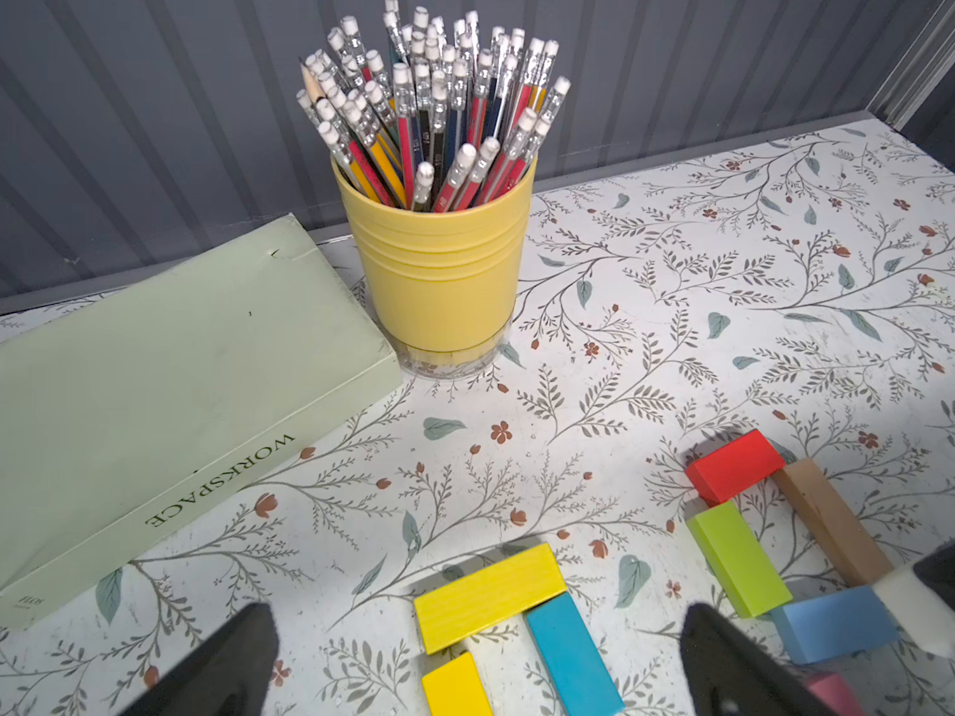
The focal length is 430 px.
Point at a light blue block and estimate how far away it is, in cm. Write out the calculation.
Location: (584, 685)
Endpoints: (550, 676), (598, 652)
Size in pixels = √((598 − 550)² + (676 − 652)²) = 54 px
True size ≈ 3.0 cm
Distance from the camera = focal length × true size ÷ size in pixels = 430 × 3.0 ÷ 54 = 23.9 cm
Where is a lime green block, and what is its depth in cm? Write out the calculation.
Location: (754, 587)
Endpoints: (714, 574), (761, 547)
Size in pixels = √((761 − 714)² + (574 − 547)²) = 54 px
True size ≈ 3.4 cm
Distance from the camera = focal length × true size ÷ size in pixels = 430 × 3.4 ÷ 54 = 27.1 cm
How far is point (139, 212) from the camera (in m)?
0.398
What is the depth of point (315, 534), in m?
0.287
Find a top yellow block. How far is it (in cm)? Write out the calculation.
Location: (491, 595)
Endpoints: (420, 627), (558, 567)
Size in pixels = √((558 − 420)² + (627 − 567)²) = 150 px
True size ≈ 8.8 cm
Distance from the camera = focal length × true size ÷ size in pixels = 430 × 8.8 ÷ 150 = 25.2 cm
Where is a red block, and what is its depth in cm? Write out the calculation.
Location: (745, 459)
Endpoints: (697, 489), (771, 445)
Size in pixels = √((771 − 697)² + (489 − 445)²) = 86 px
True size ≈ 6.3 cm
Distance from the camera = focal length × true size ÷ size in pixels = 430 × 6.3 ÷ 86 = 31.5 cm
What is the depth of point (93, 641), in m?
0.254
